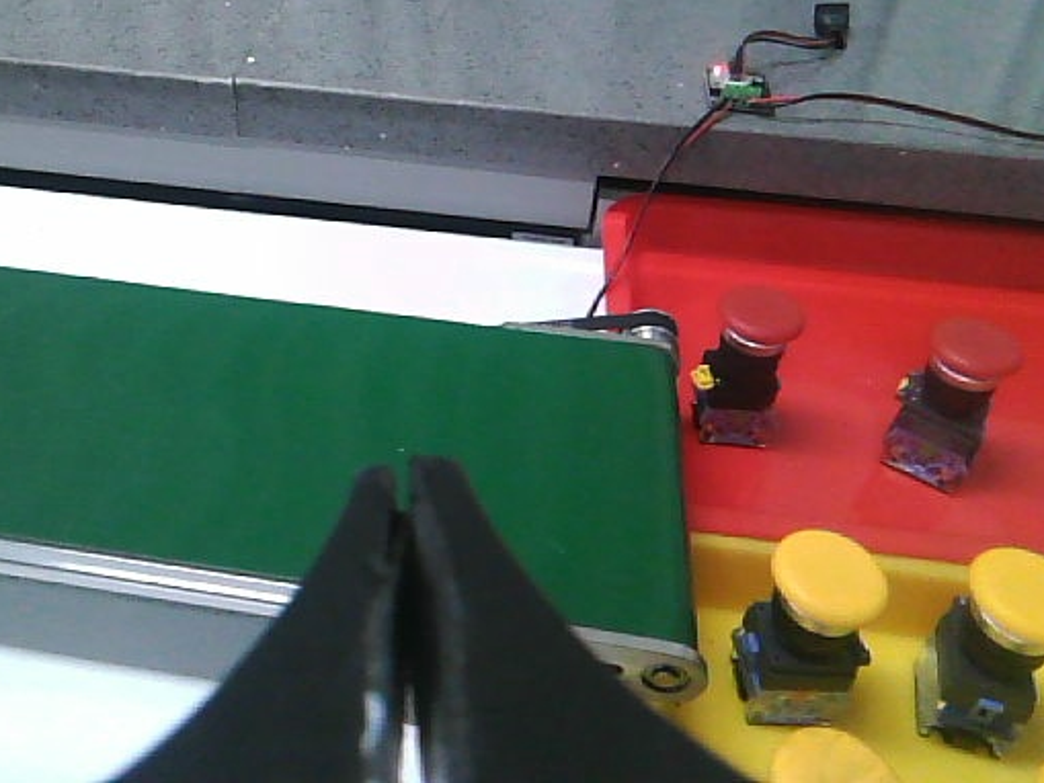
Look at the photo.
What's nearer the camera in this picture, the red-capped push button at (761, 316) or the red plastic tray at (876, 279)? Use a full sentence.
In the depth comparison of the red-capped push button at (761, 316) and the red plastic tray at (876, 279), the closer one is the red-capped push button.
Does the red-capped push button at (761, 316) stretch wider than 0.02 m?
yep
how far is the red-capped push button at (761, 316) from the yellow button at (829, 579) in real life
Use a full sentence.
A straight line from the yellow button at (829, 579) to the red-capped push button at (761, 316) would be 0.142 m long.
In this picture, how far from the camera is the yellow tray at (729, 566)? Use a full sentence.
The yellow tray at (729, 566) lies at roughly 0.415 m from the camera.
